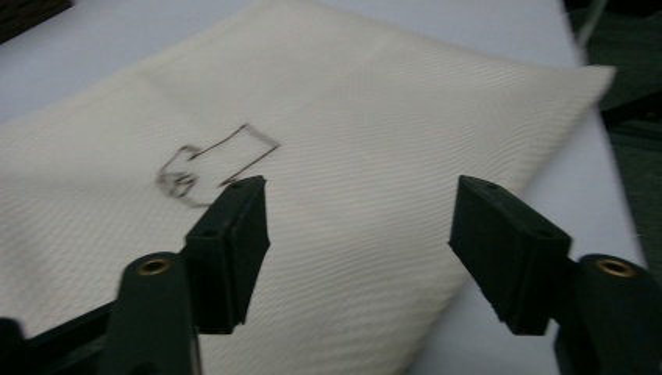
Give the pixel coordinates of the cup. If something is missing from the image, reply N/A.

N/A

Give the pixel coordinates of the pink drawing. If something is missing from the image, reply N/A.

N/A

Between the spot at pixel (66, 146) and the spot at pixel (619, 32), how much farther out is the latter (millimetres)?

roughly 1264 mm

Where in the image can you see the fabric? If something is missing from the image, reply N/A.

(375, 110)

